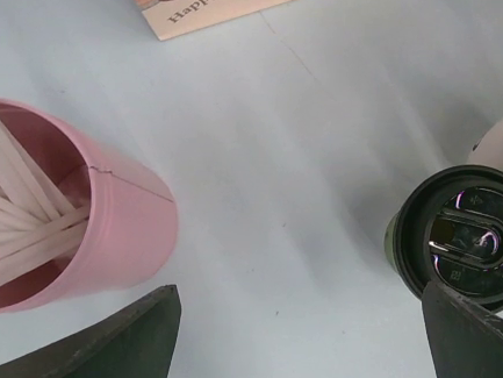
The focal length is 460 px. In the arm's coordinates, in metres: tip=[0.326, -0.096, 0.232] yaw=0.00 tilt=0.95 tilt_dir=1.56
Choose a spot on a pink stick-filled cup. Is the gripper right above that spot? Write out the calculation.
Pink stick-filled cup: pixel (128, 242)
Going straight down, the gripper lands at: (304, 275)
Offset right in the image ≈ -0.104 m
Offset up in the image ≈ 0.022 m
Image right, in the arm's axes = (cos(yaw), sin(yaw)) = (cos(0.00), sin(0.00)) = (1.000, 0.000)
Image up, in the arm's axes = (-sin(yaw), cos(yaw)) = (0.000, 1.000)
Move = offset right × image right + offset up × image up = -0.104 × (1.000, 0.000) + 0.022 × (0.000, 1.000) = (-0.104, 0.022) m
Target = tip + move = (0.326, -0.096) + (-0.104, 0.022) = (0.222, -0.074) m
Distance to move = √((-0.104)² + 0.022²) = 0.106 m
Lined up (within 0.02 m)? 0.106 ≥ 0.02, so no
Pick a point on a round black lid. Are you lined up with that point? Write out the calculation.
Round black lid: pixel (469, 228)
Going straight down, the gripper lands at: (304, 275)
Offset right in the image ≈ 0.095 m
Offset up in the image ≈ 0.028 m
Image right, in the arm's axes = (cos(yaw), sin(yaw)) = (cos(0.00), sin(0.00)) = (1.000, 0.000)
Image up, in the arm's axes = (-sin(yaw), cos(yaw)) = (0.000, 1.000)
Move = offset right × image right + offset up × image up = 0.095 × (1.000, 0.000) + 0.028 × (0.000, 1.000) = (0.095, 0.028) m
Target = tip + move = (0.326, -0.096) + (0.095, 0.028) = (0.421, -0.068) m
Distance to move = √(0.095² + 0.028²) = 0.099 m
Lined up (within 0.02 m)? 0.099 ≥ 0.02, so no
